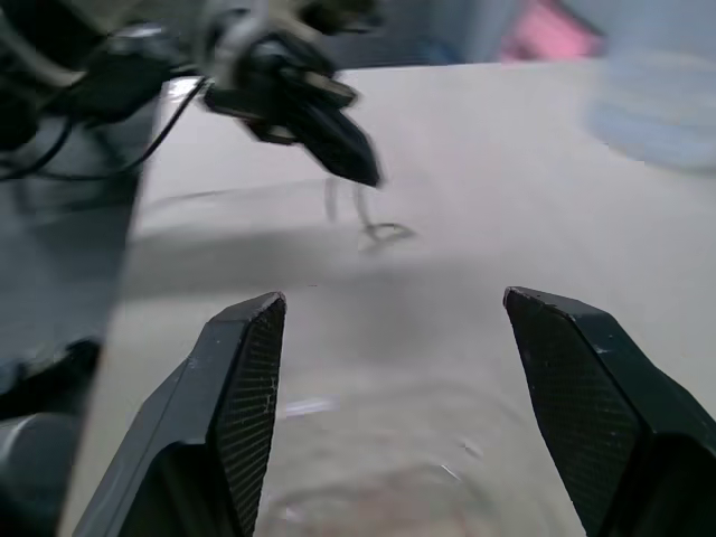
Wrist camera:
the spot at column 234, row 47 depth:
0.240 meters
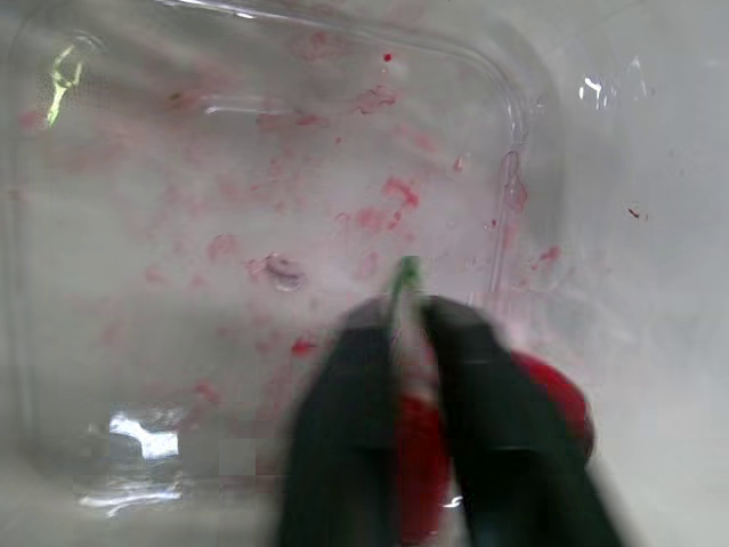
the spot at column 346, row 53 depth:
0.109 meters
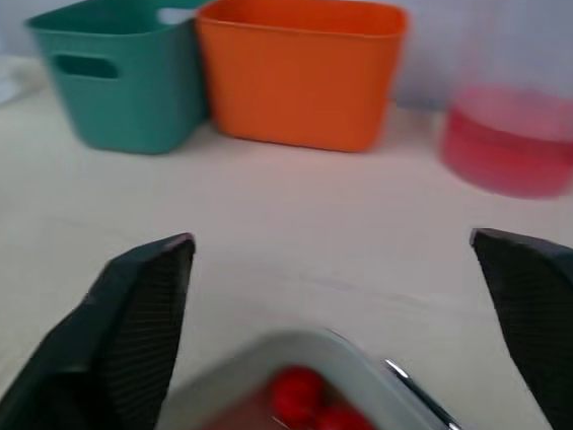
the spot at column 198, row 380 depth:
0.175 meters
